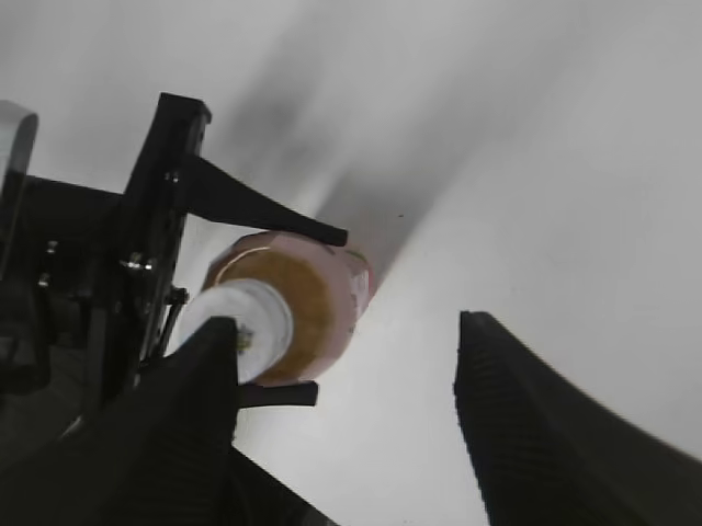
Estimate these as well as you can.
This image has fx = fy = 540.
Operator: What's the camera depth reading for the spot at column 192, row 289? (Unit: mm) Use a full sentence.
Robot: From the look of it, the spot at column 192, row 289 is 393 millimetres from the camera.
Operator: Work out how far the spot at column 678, row 260 is from the camera's viewpoint. (Unit: mm) Use a full sentence.
Robot: The spot at column 678, row 260 appears at a camera distance of 344 millimetres.
Operator: Distance of the spot at column 208, row 168 relative to the spot at column 245, row 149? (Unit: mm) Use a full sentence.
Robot: The direct distance between the spot at column 245, row 149 and the spot at column 208, row 168 works out to 171 millimetres.
Operator: Camera-to-spot at column 603, row 124 range? (Unit: mm) Use a full sentence.
Robot: The picture puts the spot at column 603, row 124 at a depth of 348 millimetres.
Operator: Measure how far the spot at column 678, row 260 and the spot at column 241, row 82 are from each other. (Unit: mm) Use a full sentence.
Robot: Taking depth into account, the spot at column 678, row 260 and the spot at column 241, row 82 are 313 millimetres apart.
Operator: Please determine whether the spot at column 208, row 168 is closer to the camera than the spot at column 241, row 82. Reply YES or NO.
Robot: YES.
Operator: Am I right that the spot at column 245, row 149 is closer to the camera than the spot at column 268, row 244, or not? Reply YES or NO.
Robot: NO.
